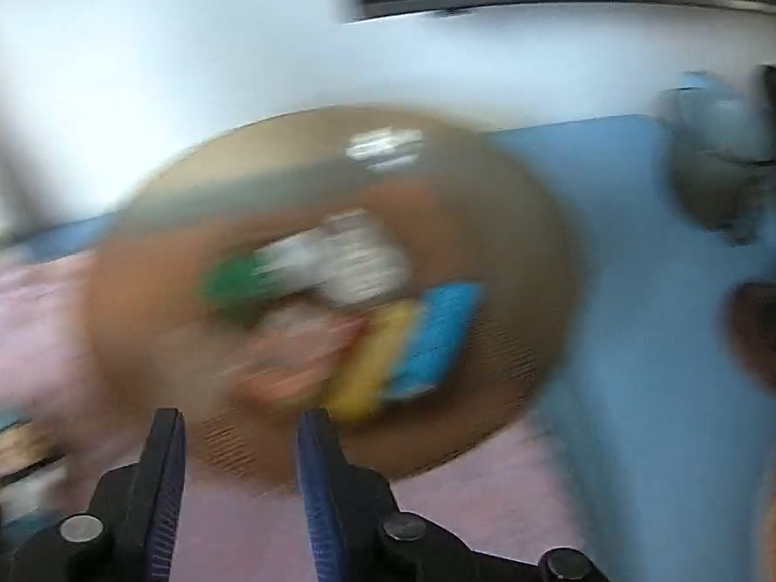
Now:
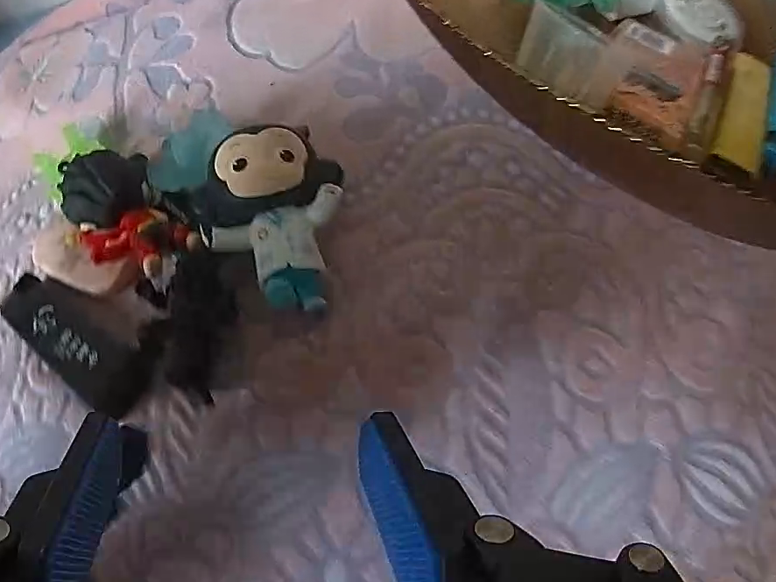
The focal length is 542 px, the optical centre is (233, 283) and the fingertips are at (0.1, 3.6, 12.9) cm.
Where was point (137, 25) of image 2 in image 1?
out of view
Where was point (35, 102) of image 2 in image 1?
out of view
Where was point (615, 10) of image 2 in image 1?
[281, 292]
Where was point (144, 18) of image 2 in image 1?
out of view
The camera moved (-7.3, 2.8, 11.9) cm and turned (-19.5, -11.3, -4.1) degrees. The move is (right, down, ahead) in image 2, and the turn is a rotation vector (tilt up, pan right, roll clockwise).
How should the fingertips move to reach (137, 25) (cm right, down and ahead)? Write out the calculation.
Same point in image 1: out of view, so can't triangulate
Estimated depth ≈ 27.5 cm
Right of the camera ≈ -5.4 cm
Down from the camera ≈ -14.4 cm
Offset = (right, down, depth) − fingertips = (-5.4, -14.4, 27.5) − (0.1, 3.6, 12.9) = (-5.5, -18.0, 14.6) cm
Between the fingers? no
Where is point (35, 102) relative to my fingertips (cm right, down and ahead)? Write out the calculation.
Same point in image 1: out of view, so can't triangulate
Estimated depth ≈ 28.2 cm
Right of the camera ≈ -11.3 cm
Down from the camera ≈ -10.3 cm
Offset = (right, down, depth) − fingertips = (-11.3, -10.3, 28.2) − (0.1, 3.6, 12.9) = (-11.4, -13.9, 15.3) cm
Between the fingers? no
